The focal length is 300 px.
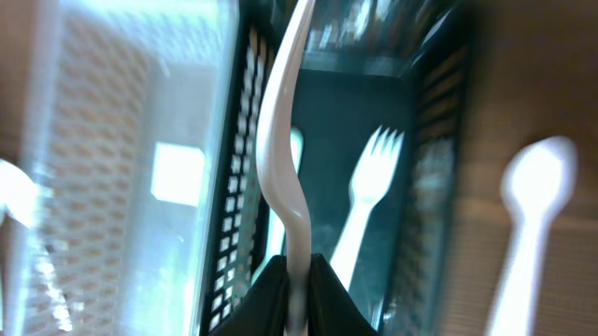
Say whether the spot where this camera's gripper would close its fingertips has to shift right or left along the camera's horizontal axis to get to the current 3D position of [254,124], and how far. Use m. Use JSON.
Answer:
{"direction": "left", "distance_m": 0.027}

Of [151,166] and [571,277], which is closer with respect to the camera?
[571,277]

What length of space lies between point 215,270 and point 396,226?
133 mm

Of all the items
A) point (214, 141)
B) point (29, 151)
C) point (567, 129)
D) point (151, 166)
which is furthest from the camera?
point (29, 151)

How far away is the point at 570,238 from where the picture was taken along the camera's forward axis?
21.0 cm

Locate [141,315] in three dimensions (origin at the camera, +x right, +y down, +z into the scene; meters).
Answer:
(-0.139, 0.133, 0.270)

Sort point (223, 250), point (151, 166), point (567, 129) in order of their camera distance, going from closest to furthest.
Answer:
point (223, 250)
point (567, 129)
point (151, 166)

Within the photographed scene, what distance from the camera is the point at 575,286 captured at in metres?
0.209

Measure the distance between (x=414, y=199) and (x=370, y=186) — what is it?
0.034 meters

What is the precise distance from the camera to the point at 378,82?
0.228 metres

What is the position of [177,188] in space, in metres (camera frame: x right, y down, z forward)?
(-0.103, 0.019, 0.262)

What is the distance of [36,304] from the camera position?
202mm

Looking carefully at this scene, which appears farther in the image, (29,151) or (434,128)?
(29,151)

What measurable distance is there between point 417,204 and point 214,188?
150 millimetres

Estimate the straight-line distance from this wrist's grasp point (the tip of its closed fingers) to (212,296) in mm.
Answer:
105

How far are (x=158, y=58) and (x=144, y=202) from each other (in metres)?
0.126

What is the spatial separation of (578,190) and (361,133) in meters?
0.154

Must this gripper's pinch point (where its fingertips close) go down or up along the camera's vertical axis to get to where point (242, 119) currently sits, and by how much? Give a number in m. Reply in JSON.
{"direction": "up", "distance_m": 0.063}

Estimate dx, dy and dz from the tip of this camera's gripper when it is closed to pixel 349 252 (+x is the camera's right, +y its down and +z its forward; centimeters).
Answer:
(4.1, 3.1, 13.7)

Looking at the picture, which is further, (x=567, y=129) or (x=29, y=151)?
(x=29, y=151)

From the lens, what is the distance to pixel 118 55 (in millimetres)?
225

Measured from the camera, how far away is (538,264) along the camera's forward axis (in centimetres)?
21.3

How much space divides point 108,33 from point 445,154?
25.5 centimetres

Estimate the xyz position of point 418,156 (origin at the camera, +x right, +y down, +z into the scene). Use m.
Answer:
(0.091, -0.008, 0.225)

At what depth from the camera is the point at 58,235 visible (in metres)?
0.209

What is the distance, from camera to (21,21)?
0.291 m

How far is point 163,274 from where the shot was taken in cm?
26.5
